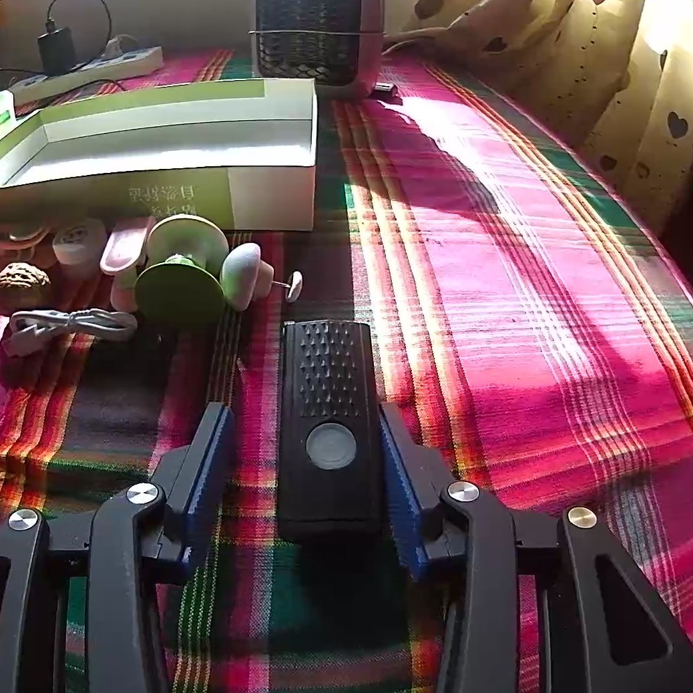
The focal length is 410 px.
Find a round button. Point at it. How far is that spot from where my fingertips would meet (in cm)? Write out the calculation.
Where the fingertips would meet: pixel (300, 424), depth ~ 12.9 cm
Round button: pixel (332, 446), depth ~ 10.1 cm
Forward = object depth - fingertip depth = 10.1 - 12.9 = -2.8 cm
Right of the fingertips ~ 0.8 cm
Down from the fingertips ~ -0.2 cm
Total distance = sqrt(forward**2 + right**2 + down**2) = sqrt((-2.8)**2 + 0.8**2 + (-0.2)**2) = 2.9 cm
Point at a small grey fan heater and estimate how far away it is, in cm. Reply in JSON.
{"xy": [317, 9], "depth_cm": 26.7}
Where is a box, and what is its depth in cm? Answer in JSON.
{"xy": [220, 151], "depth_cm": 25.4}
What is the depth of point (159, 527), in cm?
6.9
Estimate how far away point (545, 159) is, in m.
0.268
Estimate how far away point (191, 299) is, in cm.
14.2
